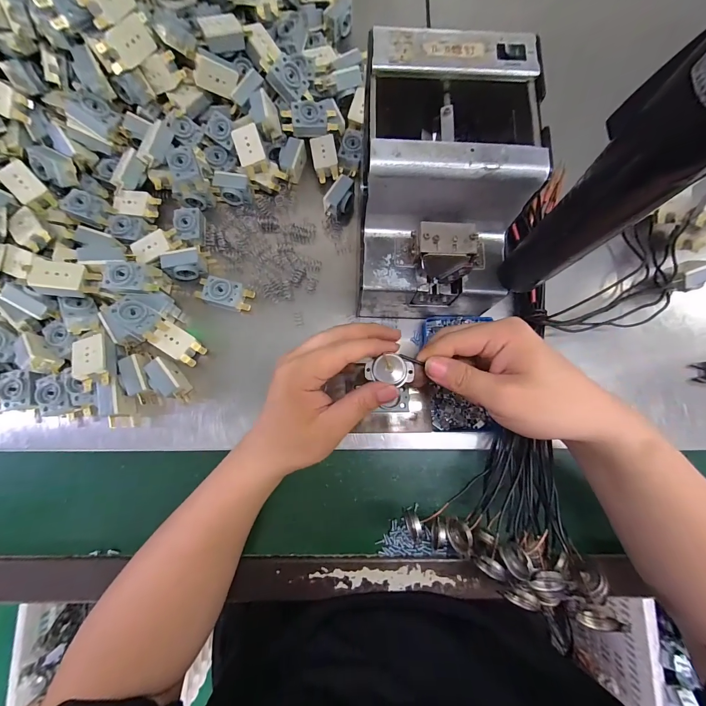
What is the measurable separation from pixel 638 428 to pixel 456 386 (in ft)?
0.38

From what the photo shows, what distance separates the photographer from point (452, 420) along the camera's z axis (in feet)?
1.03

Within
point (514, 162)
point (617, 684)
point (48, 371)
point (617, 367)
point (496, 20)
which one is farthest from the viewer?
point (617, 684)

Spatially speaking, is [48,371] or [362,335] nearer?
[362,335]

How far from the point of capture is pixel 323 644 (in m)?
0.27

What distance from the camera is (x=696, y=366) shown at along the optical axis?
12.91 inches

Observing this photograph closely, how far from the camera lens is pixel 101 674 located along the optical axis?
0.22m

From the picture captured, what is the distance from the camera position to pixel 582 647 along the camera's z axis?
89.0cm

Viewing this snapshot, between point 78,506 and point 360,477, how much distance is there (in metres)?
0.45

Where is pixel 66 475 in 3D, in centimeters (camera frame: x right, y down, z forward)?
(-41.8, 17.9, 46.7)

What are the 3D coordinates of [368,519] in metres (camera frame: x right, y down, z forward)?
(0.016, 0.167, 0.321)

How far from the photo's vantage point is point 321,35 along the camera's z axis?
1.255 feet

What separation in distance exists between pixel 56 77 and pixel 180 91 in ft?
0.38

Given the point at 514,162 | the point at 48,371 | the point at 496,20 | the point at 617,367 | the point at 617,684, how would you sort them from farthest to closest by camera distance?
1. the point at 617,684
2. the point at 496,20
3. the point at 617,367
4. the point at 48,371
5. the point at 514,162

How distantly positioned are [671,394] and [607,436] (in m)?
0.20

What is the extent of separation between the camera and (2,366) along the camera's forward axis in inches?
12.02

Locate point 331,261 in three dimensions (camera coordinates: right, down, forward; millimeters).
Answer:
(-24, -100, 350)

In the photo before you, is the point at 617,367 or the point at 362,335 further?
the point at 617,367

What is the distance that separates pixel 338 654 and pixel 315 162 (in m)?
0.47

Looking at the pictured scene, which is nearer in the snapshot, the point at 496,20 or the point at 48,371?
the point at 48,371

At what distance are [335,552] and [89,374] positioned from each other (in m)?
0.28

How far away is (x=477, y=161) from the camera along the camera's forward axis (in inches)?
8.30

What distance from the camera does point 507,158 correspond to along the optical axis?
0.21 meters
